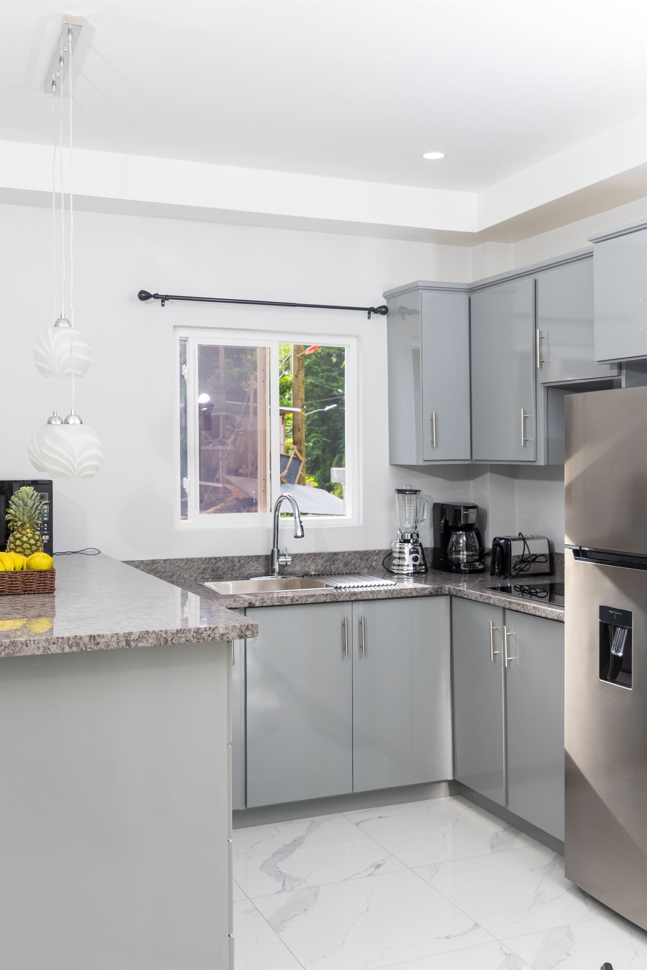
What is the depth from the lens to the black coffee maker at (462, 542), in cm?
395.7
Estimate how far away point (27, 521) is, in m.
2.480
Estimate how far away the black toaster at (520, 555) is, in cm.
371.1
